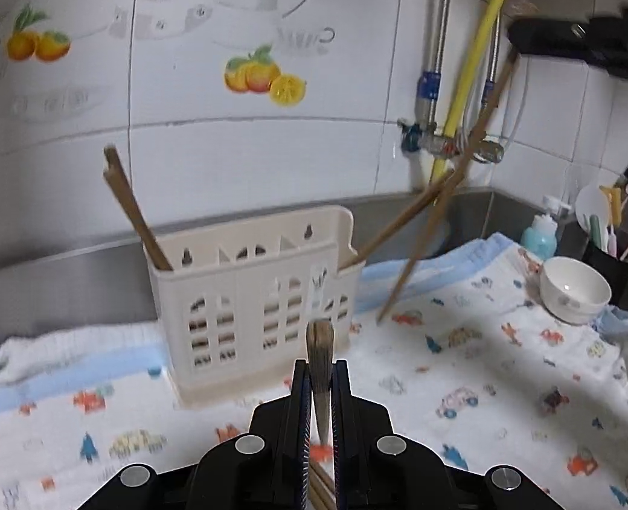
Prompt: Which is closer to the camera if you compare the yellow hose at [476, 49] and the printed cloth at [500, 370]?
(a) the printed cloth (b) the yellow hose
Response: a

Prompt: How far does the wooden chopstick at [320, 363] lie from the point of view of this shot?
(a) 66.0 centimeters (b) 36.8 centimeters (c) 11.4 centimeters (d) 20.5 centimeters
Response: c

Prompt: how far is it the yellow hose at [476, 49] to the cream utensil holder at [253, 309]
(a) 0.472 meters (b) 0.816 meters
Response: a

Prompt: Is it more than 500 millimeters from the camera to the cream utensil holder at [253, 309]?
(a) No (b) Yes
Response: a

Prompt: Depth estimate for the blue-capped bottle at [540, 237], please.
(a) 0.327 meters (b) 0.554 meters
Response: b

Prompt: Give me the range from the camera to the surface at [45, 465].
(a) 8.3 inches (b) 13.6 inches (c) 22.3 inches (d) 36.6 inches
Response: a

